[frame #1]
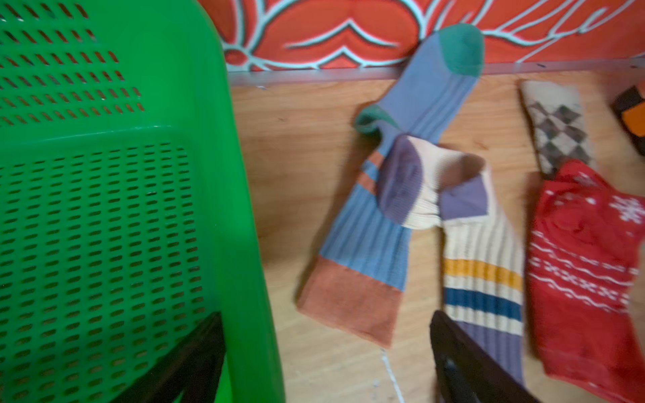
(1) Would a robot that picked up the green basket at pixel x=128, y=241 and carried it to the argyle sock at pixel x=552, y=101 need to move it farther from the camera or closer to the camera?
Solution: farther
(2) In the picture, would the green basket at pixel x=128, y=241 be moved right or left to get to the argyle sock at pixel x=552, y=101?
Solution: right
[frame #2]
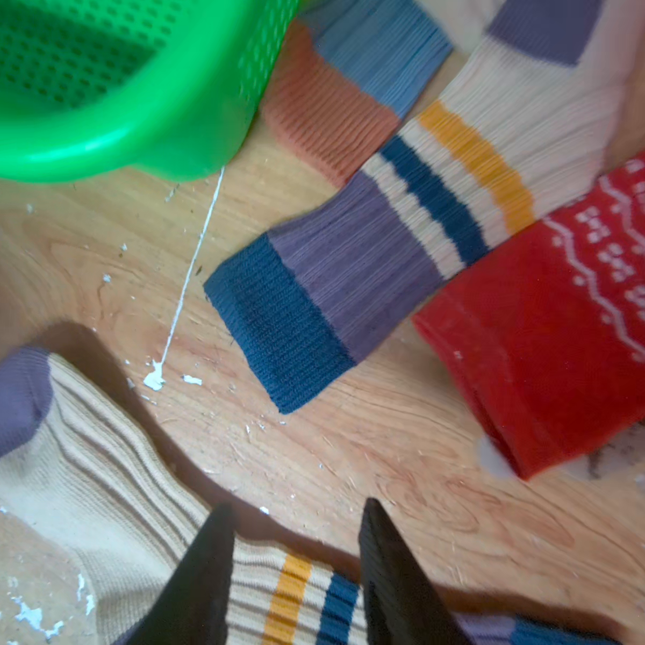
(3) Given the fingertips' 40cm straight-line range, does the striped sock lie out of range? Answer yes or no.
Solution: no
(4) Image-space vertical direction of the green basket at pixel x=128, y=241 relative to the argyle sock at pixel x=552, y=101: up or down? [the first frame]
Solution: down
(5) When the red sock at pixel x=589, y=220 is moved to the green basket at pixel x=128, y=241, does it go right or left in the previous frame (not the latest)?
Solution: left
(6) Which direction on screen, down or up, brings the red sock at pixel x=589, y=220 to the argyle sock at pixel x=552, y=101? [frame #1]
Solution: up
